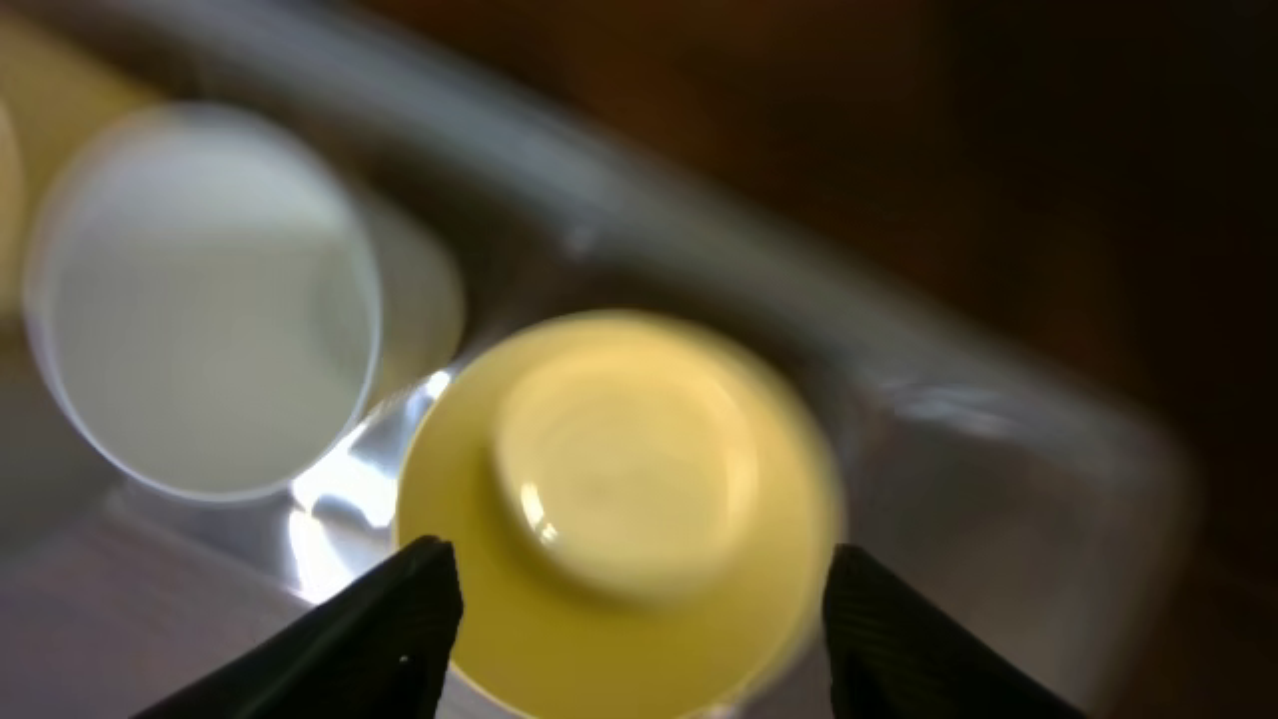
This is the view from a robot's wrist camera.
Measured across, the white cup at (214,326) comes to 0.08 meters.
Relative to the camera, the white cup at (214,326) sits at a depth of 0.13 meters.
